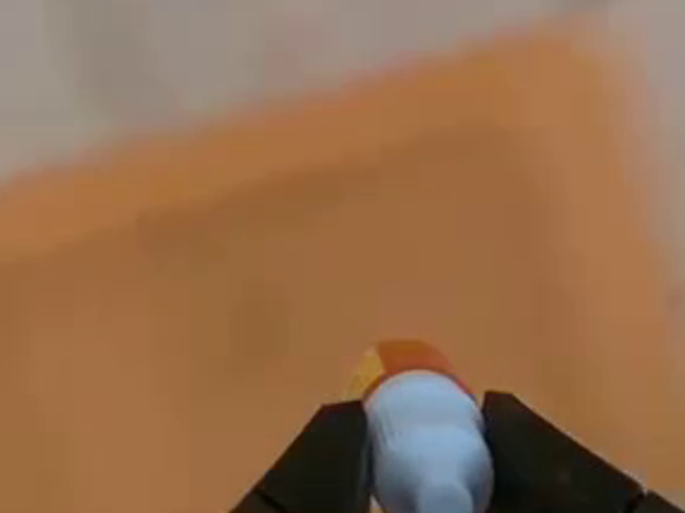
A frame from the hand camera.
depth from camera for the surface at column 173, row 87
(in cm) Answer in JSON.
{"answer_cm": 22.3}

the surface at column 476, row 225 vs the surface at column 562, row 495, which is further away
Answer in JSON.
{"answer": "surface at column 476, row 225"}

Is the surface at column 168, row 170 nearer than 30 centimetres to the camera or not? Answer in JSON.
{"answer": true}

Guess how far the surface at column 134, row 3 is from the lens. (in cm) Answer in JSON.
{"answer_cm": 22.4}

distance from camera to the surface at column 51, row 447? (in cm) Answer in JSON.
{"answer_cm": 22.7}

What's the length of the vector from the surface at column 352, row 144 to the surface at column 476, row 225? (in cm) Answer in JSON.
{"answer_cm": 4.3}

